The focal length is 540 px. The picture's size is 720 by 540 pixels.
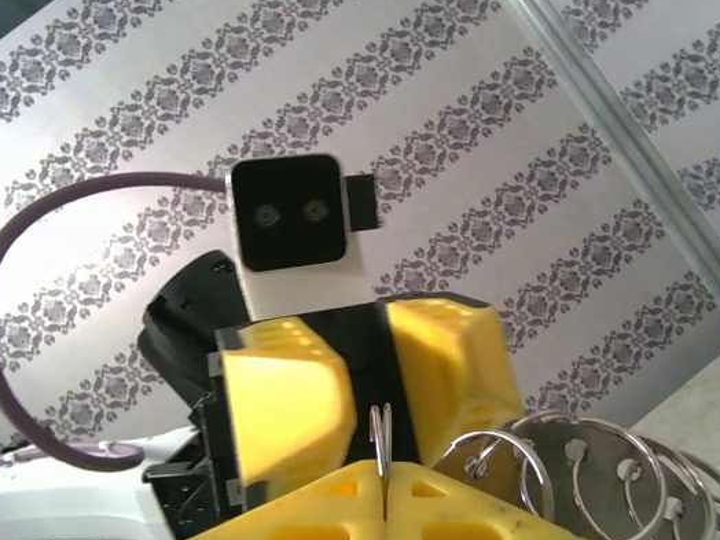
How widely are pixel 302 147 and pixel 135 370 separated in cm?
38.6

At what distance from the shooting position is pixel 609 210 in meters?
0.77

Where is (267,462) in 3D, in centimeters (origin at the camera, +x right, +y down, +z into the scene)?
(-2.1, 4.5, 12.5)

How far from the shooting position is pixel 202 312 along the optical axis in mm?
266

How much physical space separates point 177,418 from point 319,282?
0.63 meters

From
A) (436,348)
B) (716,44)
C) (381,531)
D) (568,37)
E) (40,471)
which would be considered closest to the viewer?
(381,531)

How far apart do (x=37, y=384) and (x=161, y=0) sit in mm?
551

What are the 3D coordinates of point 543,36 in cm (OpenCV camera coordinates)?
(25.8, -32.8, 75.3)

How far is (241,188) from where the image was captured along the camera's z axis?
20.0 cm

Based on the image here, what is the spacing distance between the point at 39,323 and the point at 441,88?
0.65m

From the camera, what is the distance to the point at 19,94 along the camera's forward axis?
2.459 feet

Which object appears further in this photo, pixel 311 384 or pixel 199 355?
pixel 199 355

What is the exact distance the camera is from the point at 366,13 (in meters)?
0.76

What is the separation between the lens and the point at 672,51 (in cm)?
60.6

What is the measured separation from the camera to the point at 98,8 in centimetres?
75.2

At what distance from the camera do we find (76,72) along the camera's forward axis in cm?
75.2

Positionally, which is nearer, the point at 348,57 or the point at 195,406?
the point at 195,406

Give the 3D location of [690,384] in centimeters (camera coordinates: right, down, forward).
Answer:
(45.1, 15.6, 70.8)

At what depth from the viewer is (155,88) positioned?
75.5cm

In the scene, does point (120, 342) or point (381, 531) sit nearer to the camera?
point (381, 531)

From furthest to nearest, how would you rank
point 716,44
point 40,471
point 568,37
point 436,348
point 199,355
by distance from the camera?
point 568,37 > point 716,44 > point 40,471 > point 199,355 > point 436,348

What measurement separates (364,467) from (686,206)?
0.81 metres

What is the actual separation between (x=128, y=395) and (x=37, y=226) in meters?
0.26
